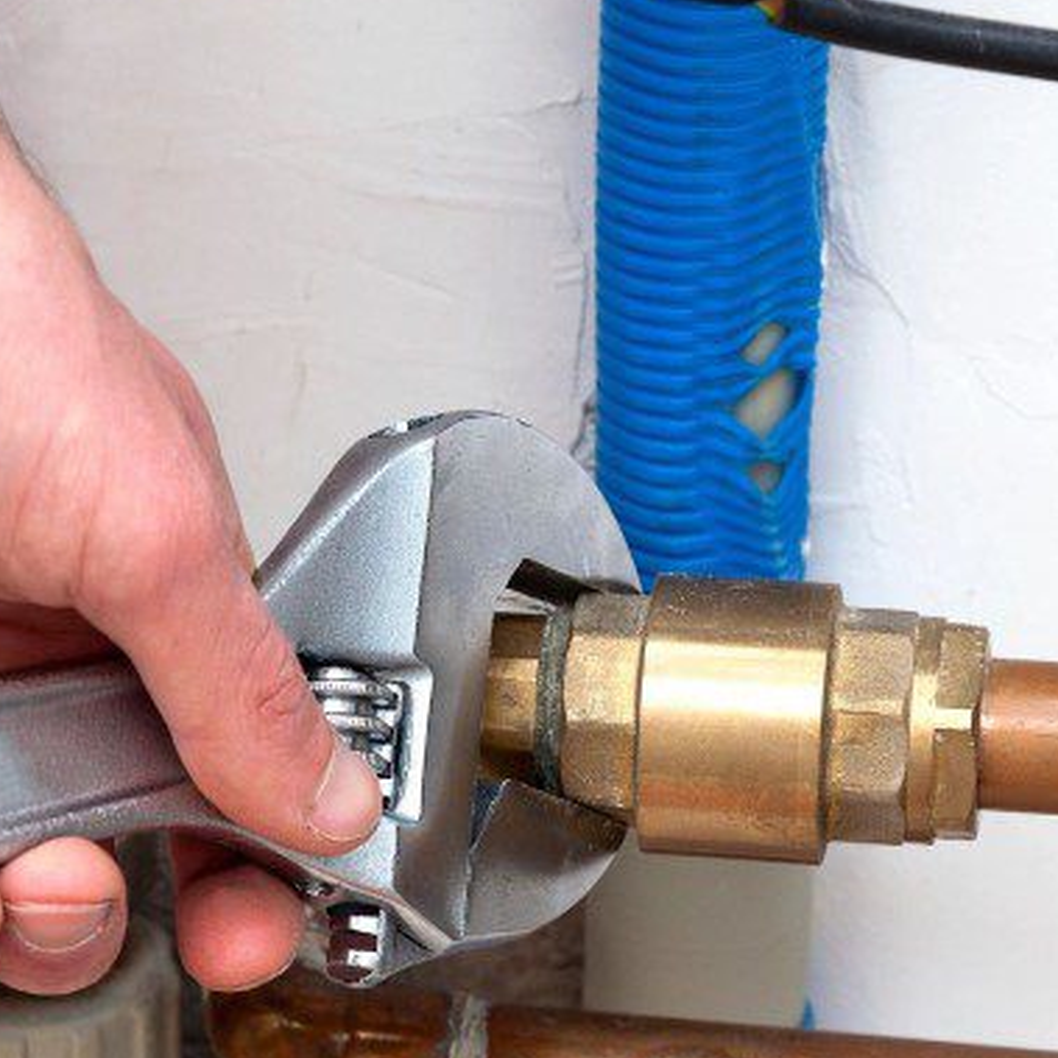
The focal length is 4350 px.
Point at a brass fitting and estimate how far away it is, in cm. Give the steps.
Position in the image: (743, 716)
Edges: (487, 693), (978, 738)
Span in pixels = sqrt((978 - 487)^2 + (738 - 693)^2) = 493 px
True span: about 7.0 cm
Distance from the camera = focal length * true span / span in pixels = 4350 * 7.0 / 493 = 61.8 cm
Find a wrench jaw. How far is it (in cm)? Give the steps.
Position in the image: (428, 637)
Edges: (434, 956), (450, 414)
Span in pixels = sqrt((450 - 434)^2 + (956 - 414)^2) = 542 px
True span: about 7.7 cm
Distance from the camera = focal length * true span / span in pixels = 4350 * 7.7 / 542 = 61.8 cm
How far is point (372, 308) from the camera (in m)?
0.734
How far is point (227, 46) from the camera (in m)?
0.724
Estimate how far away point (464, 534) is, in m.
0.620
